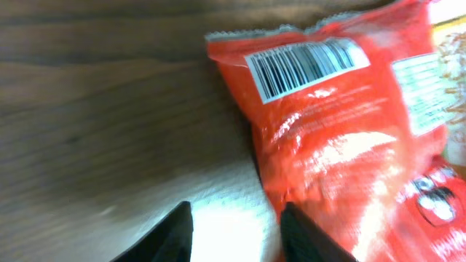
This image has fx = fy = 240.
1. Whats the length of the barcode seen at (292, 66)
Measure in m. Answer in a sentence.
It comes to about 0.042 m.
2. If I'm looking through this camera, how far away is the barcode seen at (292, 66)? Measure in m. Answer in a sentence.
The camera is 0.085 m from the barcode seen at (292, 66).
